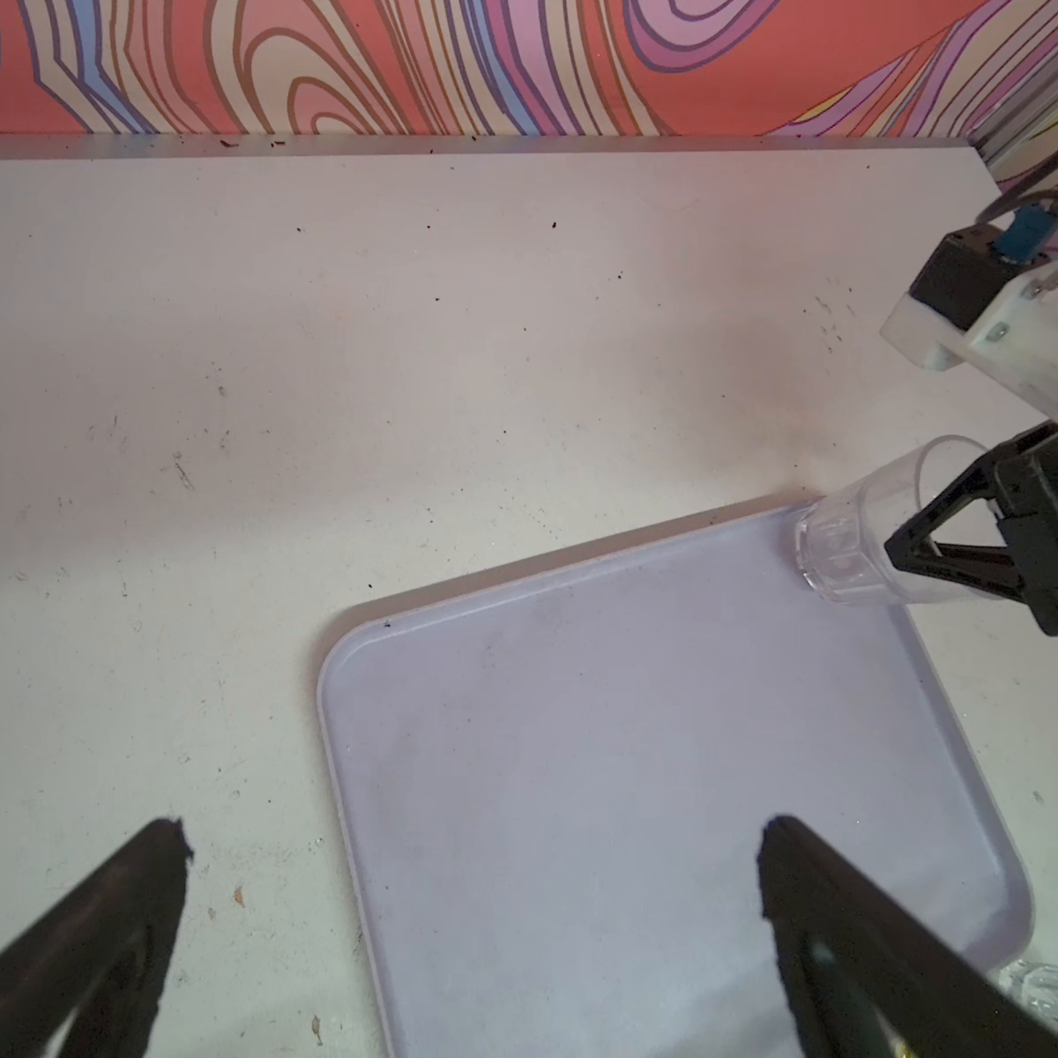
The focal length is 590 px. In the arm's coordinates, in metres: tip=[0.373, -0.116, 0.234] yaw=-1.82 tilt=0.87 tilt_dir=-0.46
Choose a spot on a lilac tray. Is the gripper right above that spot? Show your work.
Lilac tray: at (581, 725)
Where the gripper would land: (360, 804)
Gap right in the image ~ 0.119 m
Gap up in the image ~ 0.035 m
Image right, in the arm's axes = (cos(yaw), sin(yaw)) = (cos(-1.82), sin(-1.82)) = (-0.247, -0.969)
Image up, in the arm's axes = (-sin(yaw), cos(yaw)) = (0.969, -0.247)
Move = gap right * image right + gap up * image up = 0.119 * (-0.247, -0.969) + 0.035 * (0.969, -0.247) = (0.005, -0.124) m
Goal = tip + move = (0.373, -0.116) + (0.005, -0.124) = (0.378, -0.240) m
Length of the move = sqrt(0.005**2 + (-0.124)**2) = 0.124 m
Lined up (within 0.02 m)? 0.124 >= 0.02, so no
